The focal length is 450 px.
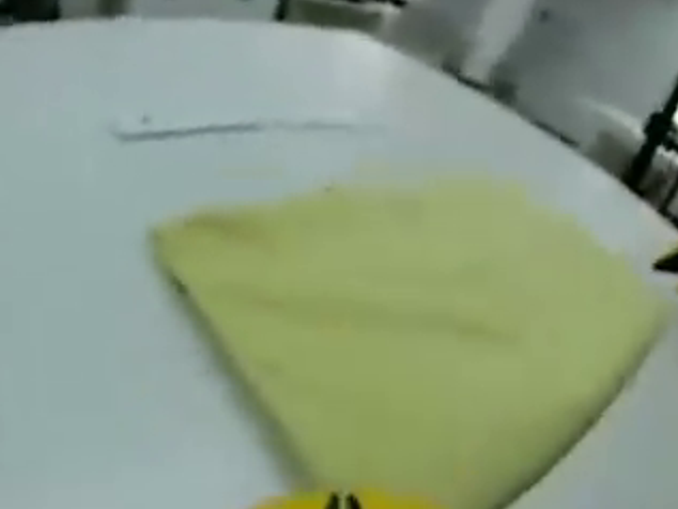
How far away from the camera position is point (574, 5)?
148.17 inches

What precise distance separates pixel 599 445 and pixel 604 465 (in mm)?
12

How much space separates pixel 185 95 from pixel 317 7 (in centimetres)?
256.6

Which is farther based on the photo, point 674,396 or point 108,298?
point 674,396

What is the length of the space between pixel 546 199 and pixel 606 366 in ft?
0.823

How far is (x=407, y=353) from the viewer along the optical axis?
8.28 inches

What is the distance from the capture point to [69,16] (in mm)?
3415

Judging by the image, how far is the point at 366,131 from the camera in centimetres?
45.5

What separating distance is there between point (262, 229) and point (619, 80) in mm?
4707

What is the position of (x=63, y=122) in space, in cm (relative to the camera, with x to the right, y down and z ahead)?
(-23.1, -11.7, 32.3)

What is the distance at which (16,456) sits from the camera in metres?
0.117

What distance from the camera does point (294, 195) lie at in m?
0.304

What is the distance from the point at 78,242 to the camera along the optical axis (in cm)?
21.4

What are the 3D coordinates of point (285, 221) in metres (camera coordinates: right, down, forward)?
(-0.032, -0.020, 0.269)

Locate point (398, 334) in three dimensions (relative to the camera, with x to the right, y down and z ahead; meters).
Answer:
(0.029, 0.039, 0.219)

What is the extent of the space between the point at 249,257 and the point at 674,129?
0.899 m

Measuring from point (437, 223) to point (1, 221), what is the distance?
11.31 inches

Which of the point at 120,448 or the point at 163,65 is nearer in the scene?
the point at 120,448

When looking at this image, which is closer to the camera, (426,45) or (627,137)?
(627,137)

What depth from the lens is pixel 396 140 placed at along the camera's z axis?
17.99 inches

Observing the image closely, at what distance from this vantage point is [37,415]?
0.436 feet

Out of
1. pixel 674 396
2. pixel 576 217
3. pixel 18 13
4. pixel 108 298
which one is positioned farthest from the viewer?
pixel 18 13

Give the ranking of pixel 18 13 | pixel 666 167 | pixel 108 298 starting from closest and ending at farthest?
1. pixel 108 298
2. pixel 666 167
3. pixel 18 13
